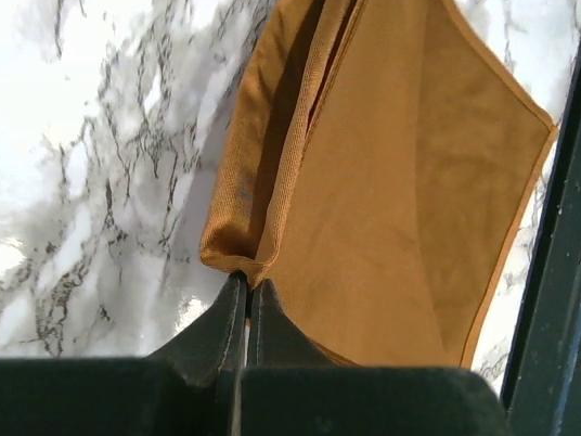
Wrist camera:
At what distance from the camera does point [181, 187] appear, in cm? Round it.
Answer:
The distance from the camera to point [181, 187] is 20 centimetres.
Determine whether point [340, 167] is positioned farther from the camera than point [171, 104].
Answer:
yes
Measure point [181, 187] to point [21, 319], straight line. (Unit: cm) Round it.
Answer:
The actual distance between point [181, 187] and point [21, 319] is close to 9 centimetres.
Next: point [173, 424] or point [21, 319], which is closer to the camera?
Answer:
Out of point [173, 424] and point [21, 319], closest to the camera is point [173, 424].
Looking at this photo, what's the depth of point [236, 94], in cm? Round it.
Answer:
The depth of point [236, 94] is 21 centimetres.
